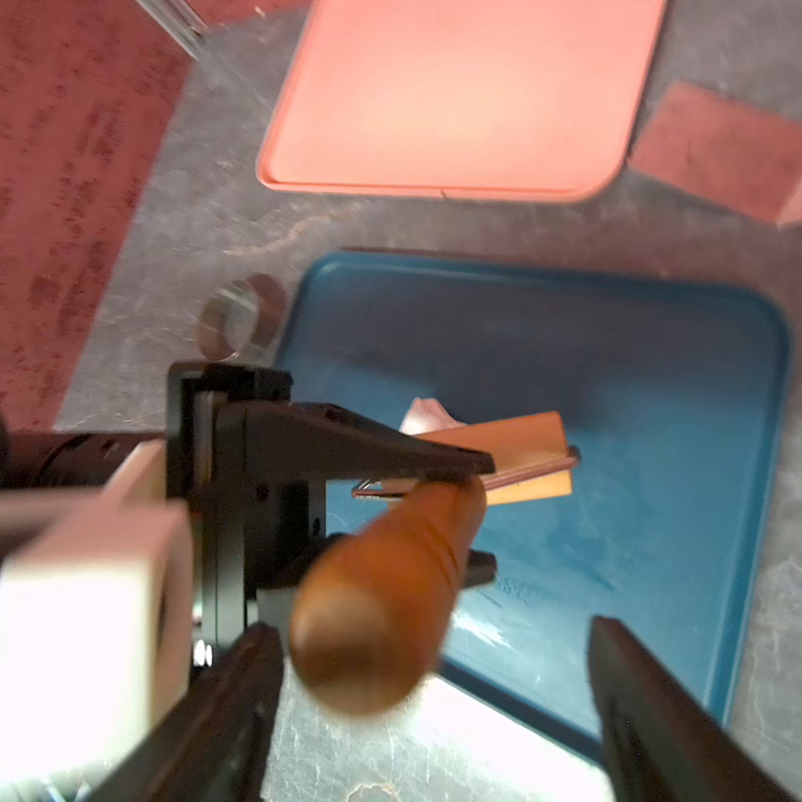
Q1. How much left-right adjustment before the fingers are lined up with the blue tray at 661,381 (meters)? Roughly is fine. Count right as positive.
A1. 0.14

Q2. Find the gripper-frame vertical offset from the pointing axis to the wooden roller at 385,603. Use meters. Roughly is fine. Use signs: + is up.
A2. 0.02

Q3. What's the camera's distance to the blue tray at 661,381 (meters)? Roughly is fine.
A3. 0.28

